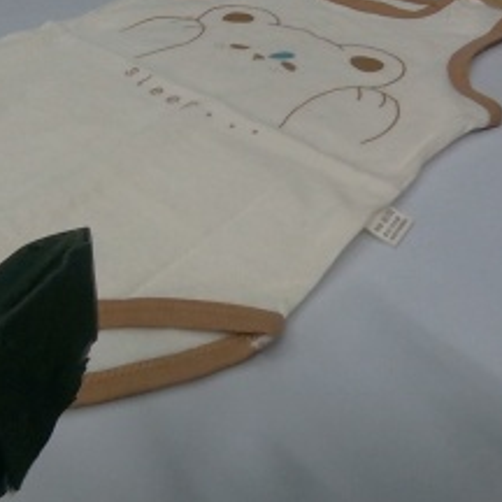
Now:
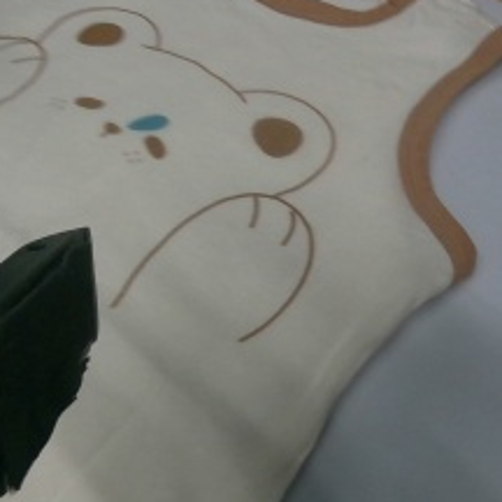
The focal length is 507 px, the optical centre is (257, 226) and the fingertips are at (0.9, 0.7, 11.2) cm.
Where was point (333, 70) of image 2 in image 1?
[398, 37]
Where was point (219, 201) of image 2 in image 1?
[336, 89]
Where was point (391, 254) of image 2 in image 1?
[449, 111]
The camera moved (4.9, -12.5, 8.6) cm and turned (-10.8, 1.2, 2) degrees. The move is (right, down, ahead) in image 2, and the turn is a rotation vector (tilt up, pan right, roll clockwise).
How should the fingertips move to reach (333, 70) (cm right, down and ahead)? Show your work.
In image 1: (398, 37)
Lens distortion: small
Without the rotation = (398, 37) rotated by (10.8, -1.2, -2) degrees = (391, -85)
Disparity in y = -85 − 70 = -155 px
Pixels from centre = -85 − 226 = -311 px
Depth = (focal length × move down − pixels from centre × move ahead) ÷ disparity = (507 × (-12.5) − (-311) × 8.6) ÷ (-155) = (-6337.5 − (-2674.6)) ÷ (-155) = -3662.9 ÷ (-155) = 23.6 cm
Right of the camera = (x − centre x) × depth ÷ focal length = (333 − 257) × 23.6 ÷ 507 = 3.5 cm
Down from the camera = (y − centre y) × depth ÷ focal length = (70 − 226) × 23.6 ÷ 507 = -7.3 cm
Offset = (right, down, depth) − fingertips = (3.5, -7.3, 23.6) − (0.9, 0.7, 11.2) = (2.6, -8.0, 12.4) cm
Is that point where the fingertips would close? no
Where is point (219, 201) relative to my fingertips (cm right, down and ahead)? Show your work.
In image 1: (336, 89)
Lens distortion: small
Without the rotation = (336, 89) rotated by (10.8, -1.2, -2) degrees = (324, -23)
Disparity in y = -23 − 201 = -224 px
Pixels from centre = -23 − 226 = -249 px
Depth = (focal length × move down − pixels from centre × move ahead) ÷ disparity = (507 × (-12.5) − (-249) × 8.6) ÷ (-224) = (-6337.5 − (-2141.4)) ÷ (-224) = -4196.1 ÷ (-224) = 18.7 cm
Right of the camera = (x − centre x) × depth ÷ focal length = (219 − 257) × 18.7 ÷ 507 = -1.4 cm
Down from the camera = (y − centre y) × depth ÷ focal length = (201 − 226) × 18.7 ÷ 507 = -0.9 cm
Offset = (right, down, depth) − fingertips = (-1.4, -0.9, 18.7) − (0.9, 0.7, 11.2) = (-2.3, -1.6, 7.5) cm
Is that point where the fingertips would close? no
